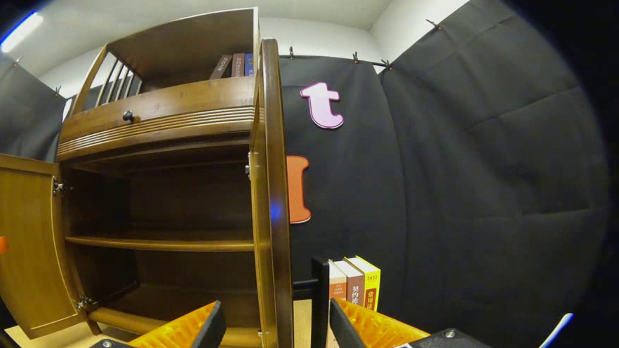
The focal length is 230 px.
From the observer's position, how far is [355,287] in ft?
1.447

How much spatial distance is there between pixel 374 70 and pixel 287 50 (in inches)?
20.86

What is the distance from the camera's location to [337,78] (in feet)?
3.654

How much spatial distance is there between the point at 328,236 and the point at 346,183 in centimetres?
27.6

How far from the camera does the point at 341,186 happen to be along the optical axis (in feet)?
3.254

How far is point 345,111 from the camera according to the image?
107.2 centimetres

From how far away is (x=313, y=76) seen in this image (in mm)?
1081

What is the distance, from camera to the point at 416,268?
2.940ft

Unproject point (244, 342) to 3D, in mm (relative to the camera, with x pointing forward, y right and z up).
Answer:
(371, -135, -452)

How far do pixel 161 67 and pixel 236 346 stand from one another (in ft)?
3.870

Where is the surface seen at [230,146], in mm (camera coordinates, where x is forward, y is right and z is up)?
(450, -164, 69)

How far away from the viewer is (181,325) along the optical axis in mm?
83

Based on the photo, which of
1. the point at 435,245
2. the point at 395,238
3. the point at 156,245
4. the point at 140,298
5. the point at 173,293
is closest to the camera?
the point at 156,245

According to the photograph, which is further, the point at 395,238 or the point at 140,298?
the point at 395,238

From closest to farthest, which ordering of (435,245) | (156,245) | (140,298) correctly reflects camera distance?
(156,245)
(140,298)
(435,245)

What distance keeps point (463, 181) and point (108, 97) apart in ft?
4.760

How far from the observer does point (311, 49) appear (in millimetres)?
1288

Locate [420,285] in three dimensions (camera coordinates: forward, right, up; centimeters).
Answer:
(85.1, 55.5, -56.5)

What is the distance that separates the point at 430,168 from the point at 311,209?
0.589 meters

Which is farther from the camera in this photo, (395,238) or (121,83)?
(395,238)

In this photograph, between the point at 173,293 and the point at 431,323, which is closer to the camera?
the point at 173,293

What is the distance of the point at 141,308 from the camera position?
444 millimetres

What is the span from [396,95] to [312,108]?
486 millimetres
